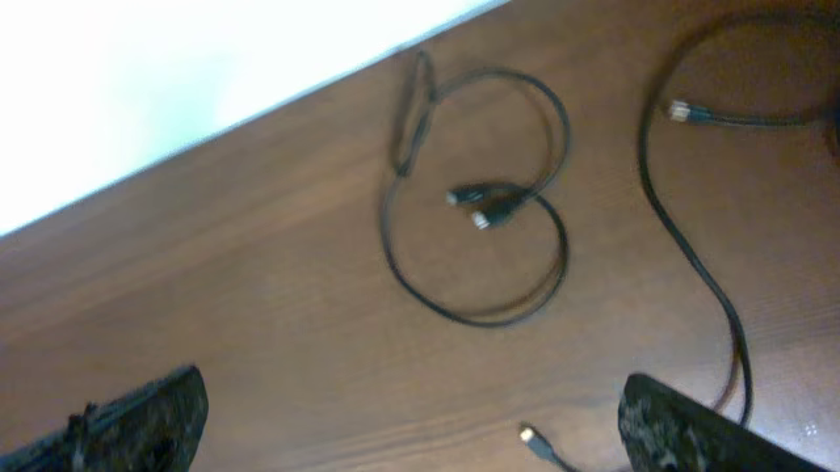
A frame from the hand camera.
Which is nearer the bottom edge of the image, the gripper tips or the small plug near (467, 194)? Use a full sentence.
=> The gripper tips are nearer the bottom of the image than the small plug near (467, 194).
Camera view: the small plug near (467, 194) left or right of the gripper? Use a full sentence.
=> To line up with the small plug near (467, 194), the gripper must shift right.
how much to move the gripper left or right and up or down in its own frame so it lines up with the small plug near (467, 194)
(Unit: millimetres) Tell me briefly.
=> Go 51 mm right and 73 mm down.
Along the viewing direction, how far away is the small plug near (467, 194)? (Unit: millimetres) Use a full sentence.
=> The camera is separated from the small plug near (467, 194) by 440 mm.
